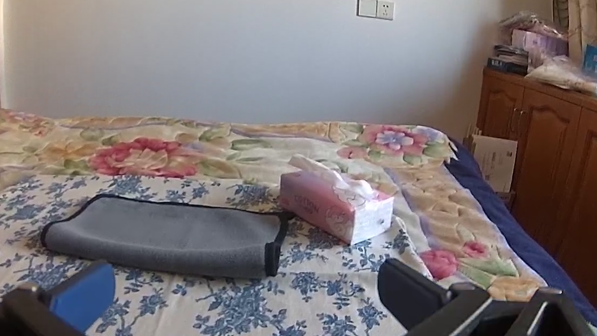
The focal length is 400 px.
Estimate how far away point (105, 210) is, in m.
0.577
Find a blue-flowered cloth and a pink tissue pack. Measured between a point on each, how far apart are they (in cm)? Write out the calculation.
Blue-flowered cloth: at (319, 317), depth ≈ 38.8 cm
Pink tissue pack: at (340, 205), depth ≈ 53.6 cm
Difference in the image plane ≈ 11.6 cm
Depth difference = 53.6 − 38.8 = 14.8 cm
Total distance = √(difference in the image plane² + depth difference²) = √(11.6² + 14.8²) = 18.8 cm
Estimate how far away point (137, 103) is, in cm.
194.8
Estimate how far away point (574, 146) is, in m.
1.013
